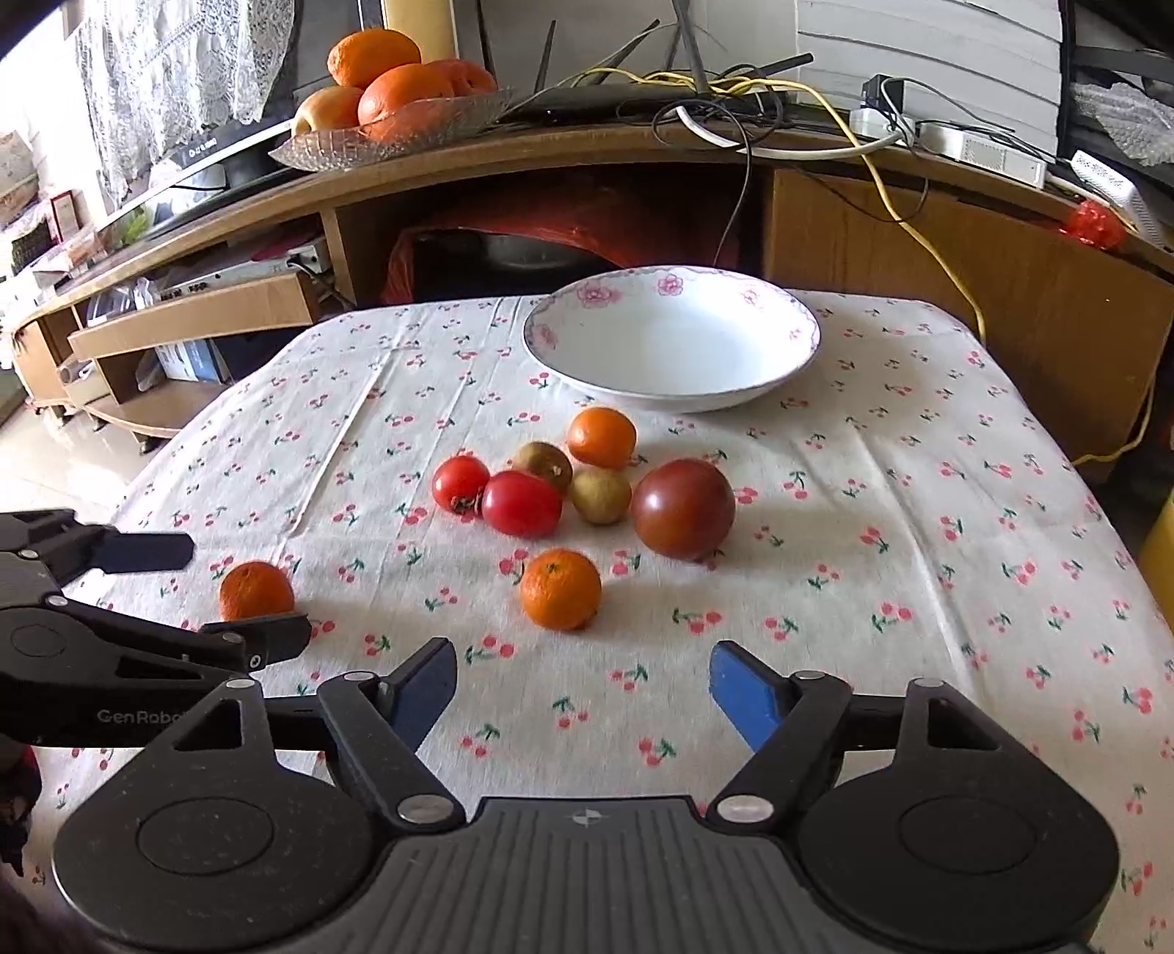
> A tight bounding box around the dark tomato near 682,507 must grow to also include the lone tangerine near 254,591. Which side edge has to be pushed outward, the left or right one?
left
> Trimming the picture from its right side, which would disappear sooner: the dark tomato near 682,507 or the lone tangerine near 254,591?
the dark tomato
